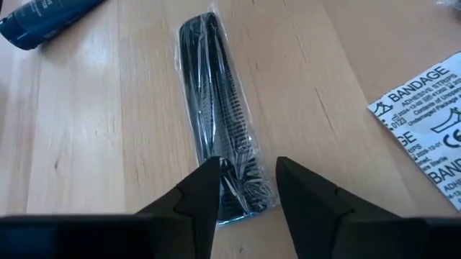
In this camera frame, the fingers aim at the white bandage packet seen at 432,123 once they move up.
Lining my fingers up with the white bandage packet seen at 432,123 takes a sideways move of 3 inches right.
